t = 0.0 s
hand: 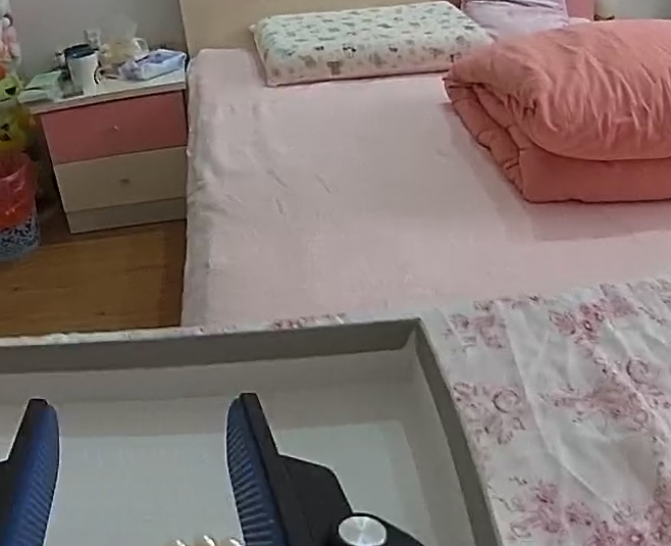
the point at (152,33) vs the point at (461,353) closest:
The point at (461,353)
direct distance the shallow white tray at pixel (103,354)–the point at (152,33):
194 centimeters
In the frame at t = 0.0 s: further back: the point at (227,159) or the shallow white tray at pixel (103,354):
The point at (227,159)
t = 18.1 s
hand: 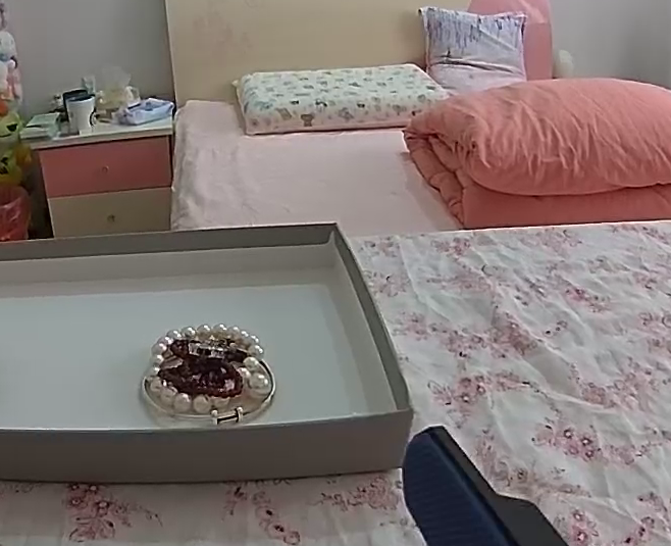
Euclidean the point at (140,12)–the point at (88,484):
214 centimeters
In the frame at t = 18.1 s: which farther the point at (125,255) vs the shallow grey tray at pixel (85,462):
The point at (125,255)
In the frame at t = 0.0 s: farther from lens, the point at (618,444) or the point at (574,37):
The point at (574,37)
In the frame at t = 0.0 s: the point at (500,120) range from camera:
121 centimeters
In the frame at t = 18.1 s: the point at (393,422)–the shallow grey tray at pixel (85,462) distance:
13 centimeters
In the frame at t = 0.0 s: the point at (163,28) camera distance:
194 centimeters
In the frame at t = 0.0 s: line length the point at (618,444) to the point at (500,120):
105 centimeters
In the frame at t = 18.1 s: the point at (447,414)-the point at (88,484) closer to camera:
The point at (88,484)
